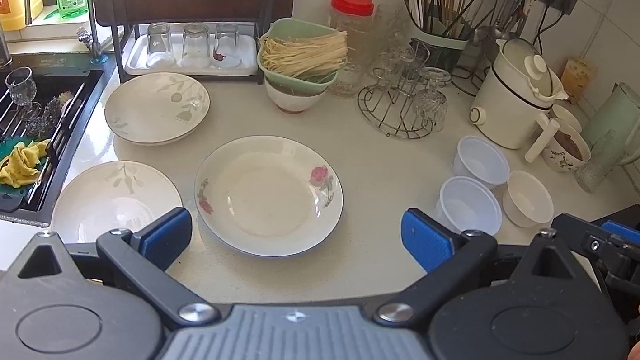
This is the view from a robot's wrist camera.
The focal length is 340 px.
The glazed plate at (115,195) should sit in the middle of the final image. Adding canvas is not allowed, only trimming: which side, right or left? Right.
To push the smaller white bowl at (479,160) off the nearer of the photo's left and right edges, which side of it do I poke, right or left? Left.
